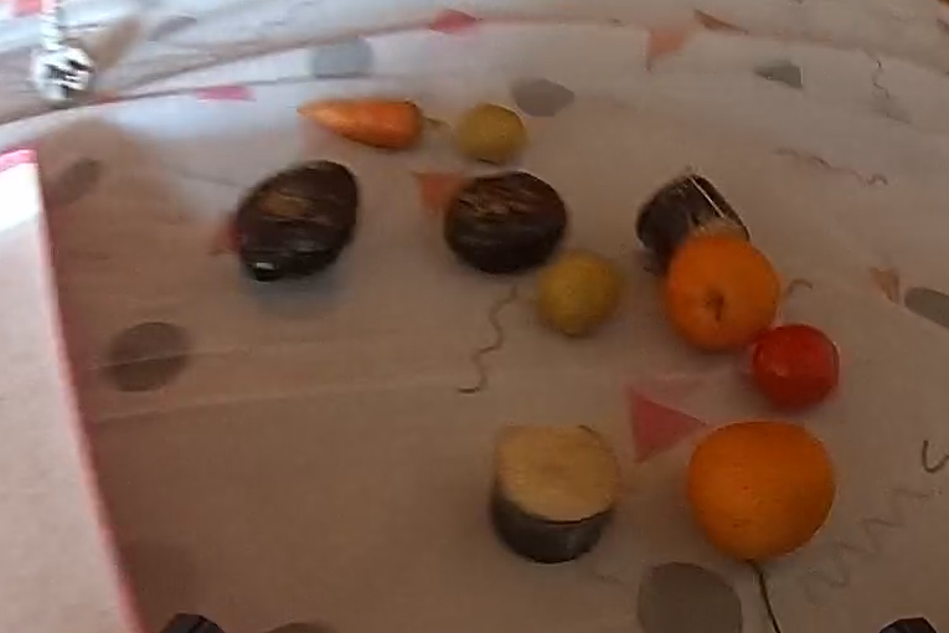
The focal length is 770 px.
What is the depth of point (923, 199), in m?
0.346
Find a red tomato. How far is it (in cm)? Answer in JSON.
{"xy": [797, 366], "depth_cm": 23.8}
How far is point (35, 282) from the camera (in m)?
0.234
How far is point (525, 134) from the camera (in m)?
0.310
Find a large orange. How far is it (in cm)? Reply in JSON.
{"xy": [759, 487], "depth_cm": 19.2}
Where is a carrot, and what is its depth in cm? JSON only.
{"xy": [365, 122], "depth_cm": 30.3}
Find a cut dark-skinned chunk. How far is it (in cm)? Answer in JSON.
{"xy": [556, 490], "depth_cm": 19.2}
